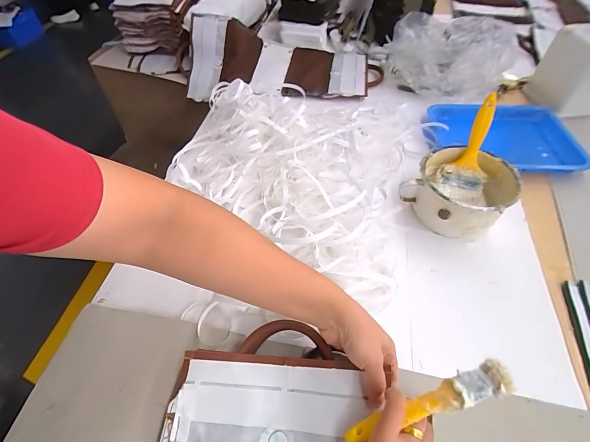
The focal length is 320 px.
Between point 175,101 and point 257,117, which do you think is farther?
point 175,101

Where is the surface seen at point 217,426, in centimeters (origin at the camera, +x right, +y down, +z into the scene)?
(-8.2, 21.9, 34.0)

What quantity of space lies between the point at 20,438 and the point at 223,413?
9.21 inches

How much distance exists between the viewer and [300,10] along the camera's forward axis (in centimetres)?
92.7

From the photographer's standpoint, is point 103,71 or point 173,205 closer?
point 173,205

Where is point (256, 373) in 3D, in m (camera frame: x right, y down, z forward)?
(-0.044, 0.172, 0.359)

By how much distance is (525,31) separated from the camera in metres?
0.948

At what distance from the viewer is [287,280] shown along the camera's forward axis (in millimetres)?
312

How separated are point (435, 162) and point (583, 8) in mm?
1017

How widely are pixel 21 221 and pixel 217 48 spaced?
886mm

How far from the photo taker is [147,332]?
422 millimetres

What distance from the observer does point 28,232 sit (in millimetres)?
191

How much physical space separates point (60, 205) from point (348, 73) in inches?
33.30

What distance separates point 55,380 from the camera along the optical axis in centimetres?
39.3

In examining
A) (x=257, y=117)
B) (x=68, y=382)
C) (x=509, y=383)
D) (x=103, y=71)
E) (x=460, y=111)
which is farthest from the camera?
(x=103, y=71)

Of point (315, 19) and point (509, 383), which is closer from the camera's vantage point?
point (509, 383)

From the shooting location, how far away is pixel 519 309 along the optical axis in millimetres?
465

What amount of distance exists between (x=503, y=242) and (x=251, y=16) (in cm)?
107.8

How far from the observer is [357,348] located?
31.5cm

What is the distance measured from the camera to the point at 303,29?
0.944 metres

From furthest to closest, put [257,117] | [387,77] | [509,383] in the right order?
[387,77] > [257,117] > [509,383]

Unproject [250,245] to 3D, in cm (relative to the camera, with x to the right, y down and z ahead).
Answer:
(-4.2, 2.3, 30.4)

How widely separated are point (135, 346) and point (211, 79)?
2.566 feet
